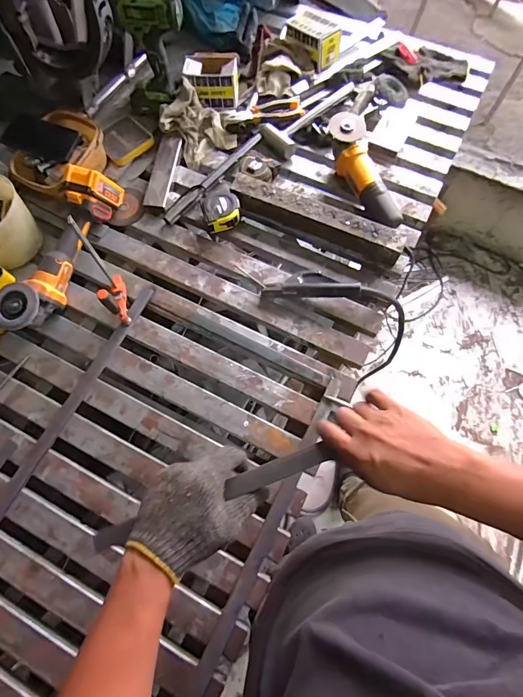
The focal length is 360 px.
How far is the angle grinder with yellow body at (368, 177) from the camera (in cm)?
80.6
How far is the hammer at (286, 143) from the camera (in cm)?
89.0
